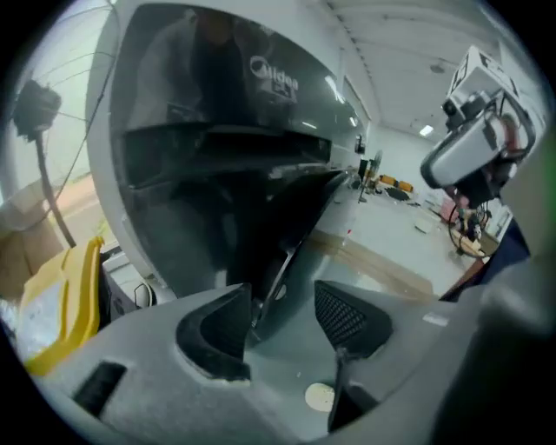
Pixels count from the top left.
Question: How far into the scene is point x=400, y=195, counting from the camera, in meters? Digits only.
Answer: 3.97

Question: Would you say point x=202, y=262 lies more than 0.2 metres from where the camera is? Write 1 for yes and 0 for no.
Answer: 0

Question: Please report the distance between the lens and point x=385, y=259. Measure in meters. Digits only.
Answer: 1.26

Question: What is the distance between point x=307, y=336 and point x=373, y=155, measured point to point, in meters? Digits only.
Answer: 5.92

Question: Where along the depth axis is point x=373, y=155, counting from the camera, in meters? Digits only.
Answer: 4.18

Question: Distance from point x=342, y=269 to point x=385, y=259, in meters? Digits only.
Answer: 0.82

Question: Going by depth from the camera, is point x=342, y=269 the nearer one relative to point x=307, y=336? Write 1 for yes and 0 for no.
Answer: 0

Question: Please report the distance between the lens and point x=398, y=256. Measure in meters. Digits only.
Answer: 1.49

